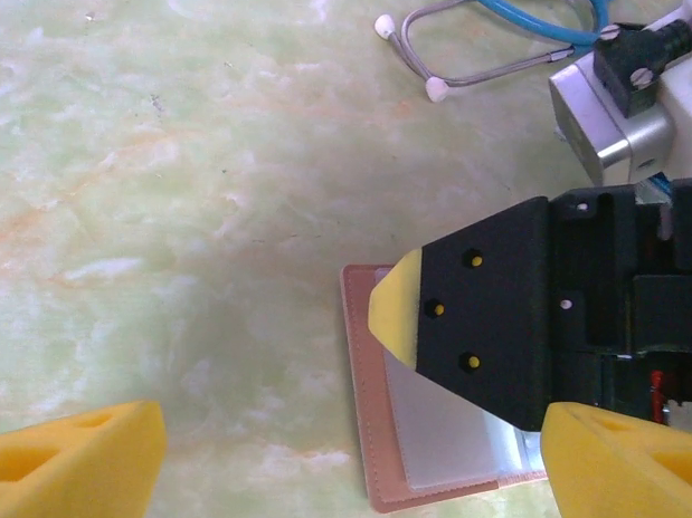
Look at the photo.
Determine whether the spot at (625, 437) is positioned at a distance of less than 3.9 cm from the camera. no
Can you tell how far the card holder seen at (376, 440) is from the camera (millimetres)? 188 mm
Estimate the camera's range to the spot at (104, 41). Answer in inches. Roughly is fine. 9 in
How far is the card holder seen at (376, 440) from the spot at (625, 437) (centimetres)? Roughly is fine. 13 cm
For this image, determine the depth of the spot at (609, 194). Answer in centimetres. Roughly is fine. 11 cm
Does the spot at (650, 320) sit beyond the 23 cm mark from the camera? no
